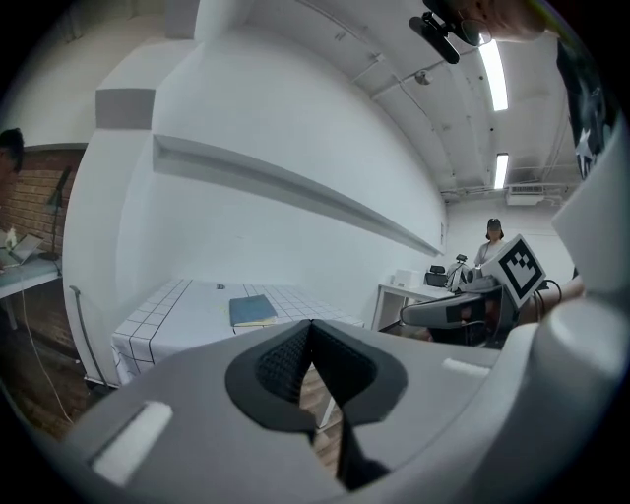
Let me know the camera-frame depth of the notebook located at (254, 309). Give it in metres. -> Along the camera's viewing axis, the notebook located at (254, 309) is 0.486 metres out.
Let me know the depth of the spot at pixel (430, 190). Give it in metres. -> Along the camera's viewing axis, the spot at pixel (430, 190) is 2.525 metres out.
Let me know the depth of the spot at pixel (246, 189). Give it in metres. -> Along the camera's viewing axis, the spot at pixel (246, 189) is 0.812 metres out.
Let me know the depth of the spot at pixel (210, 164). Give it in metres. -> Along the camera's viewing axis, the spot at pixel (210, 164) is 0.677 metres out.
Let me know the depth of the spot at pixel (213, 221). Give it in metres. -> Along the camera's viewing axis, the spot at pixel (213, 221) is 0.725 metres out.
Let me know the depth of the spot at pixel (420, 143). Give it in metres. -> Along the camera's viewing axis, the spot at pixel (420, 143) is 1.976 metres out.
